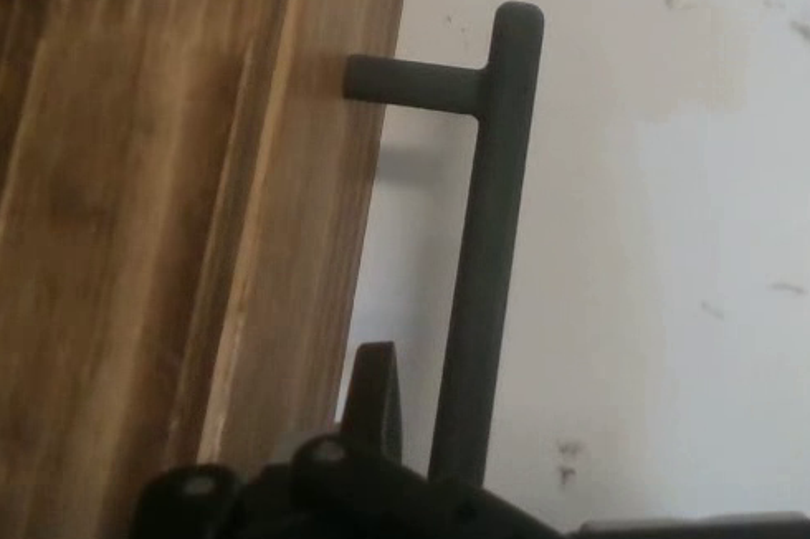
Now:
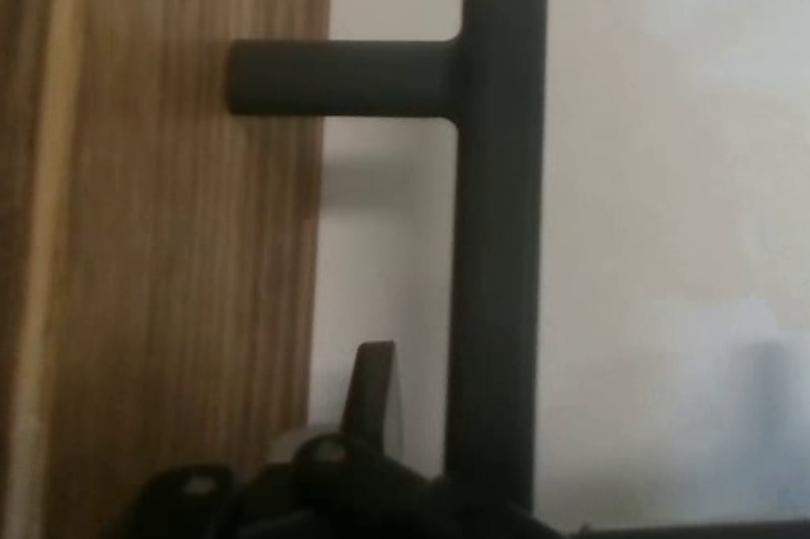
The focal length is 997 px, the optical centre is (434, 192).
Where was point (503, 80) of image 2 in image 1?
[508, 95]
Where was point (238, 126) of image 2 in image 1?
[345, 106]
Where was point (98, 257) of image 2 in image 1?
[286, 153]
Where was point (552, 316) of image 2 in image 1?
[522, 266]
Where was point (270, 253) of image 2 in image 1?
[348, 193]
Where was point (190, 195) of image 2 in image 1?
[321, 138]
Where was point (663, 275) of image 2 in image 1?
[598, 246]
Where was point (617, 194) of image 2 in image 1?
[574, 190]
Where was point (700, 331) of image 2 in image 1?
[617, 285]
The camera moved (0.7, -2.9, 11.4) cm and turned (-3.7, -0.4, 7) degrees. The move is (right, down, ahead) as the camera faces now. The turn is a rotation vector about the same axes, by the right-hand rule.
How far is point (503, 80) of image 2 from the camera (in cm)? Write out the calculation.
Match in image 1: (508, 95)
Lens distortion: small
Without the rotation = (508, 95) rotated by (3.7, 0.4, -7) degrees = (499, 21)
Shift in y = 21 − 80 = -59 px
Pixels from centre = 21 − 192 = -171 px
Depth = (focal length × move down − pixels from centre × move ahead) ÷ shift = (997 × (-2.9) − (-171) × 11.4) ÷ (-59) = (-2891.3 − (-1949.4)) ÷ (-59) = -941.9 ÷ (-59) = 16.0 cm
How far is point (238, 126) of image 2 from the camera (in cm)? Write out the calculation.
Match in image 1: (345, 106)
Lens distortion: small
Without the rotation = (345, 106) rotated by (3.7, 0.4, -7) degrees = (338, 52)
Shift in x = 338 − 238 = 100 px
Pixels from centre = 338 − 434 = -96 px
Depth = (focal length × move right − pixels from centre × move ahead) ÷ shift = (997 × 0.7 − (-96) × 11.4) ÷ 100 = (697.9 − (-1094.4)) ÷ 100 = 1792.3 ÷ 100 = 17.9 cm
